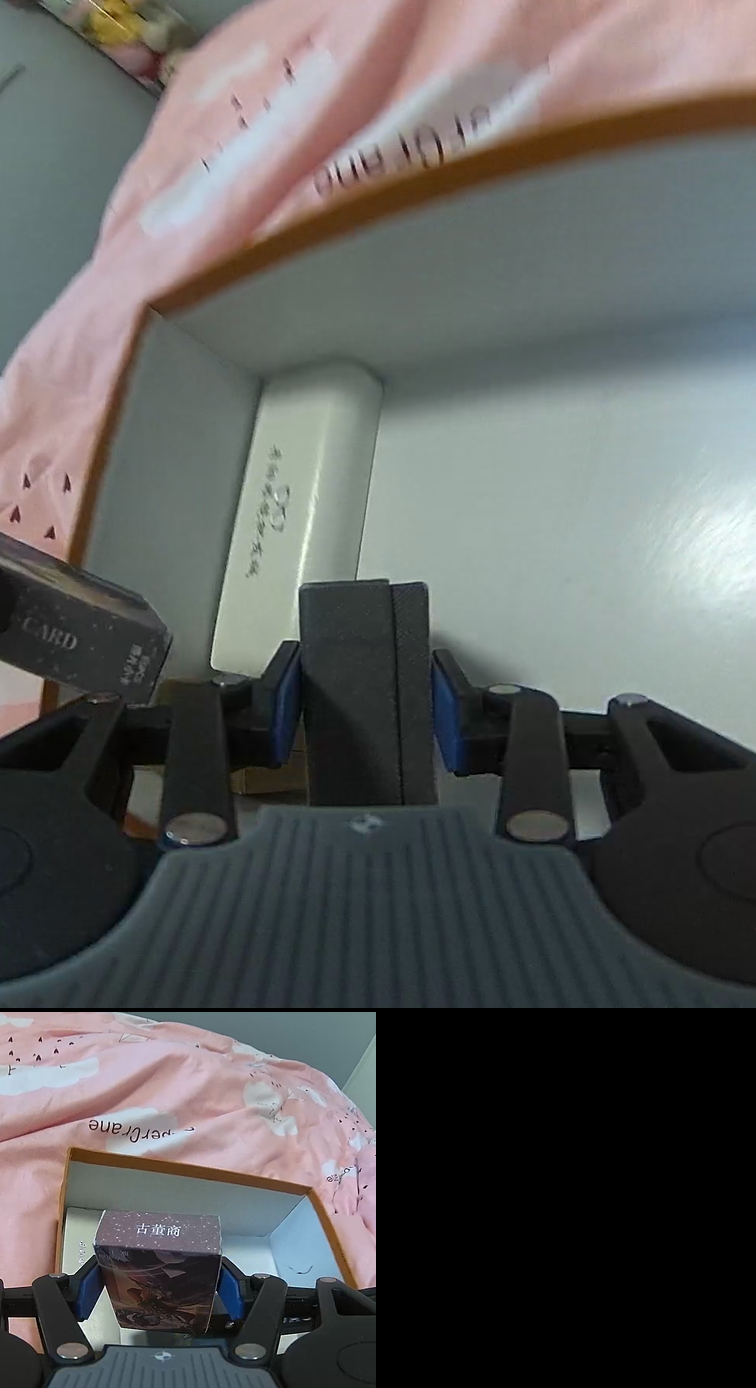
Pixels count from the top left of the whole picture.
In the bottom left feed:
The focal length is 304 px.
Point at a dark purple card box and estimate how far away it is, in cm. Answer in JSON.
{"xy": [161, 1264], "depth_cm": 12.0}
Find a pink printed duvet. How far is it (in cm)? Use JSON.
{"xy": [39, 1122], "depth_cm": 37.4}
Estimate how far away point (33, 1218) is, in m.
0.307
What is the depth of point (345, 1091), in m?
2.325
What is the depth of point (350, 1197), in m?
0.579
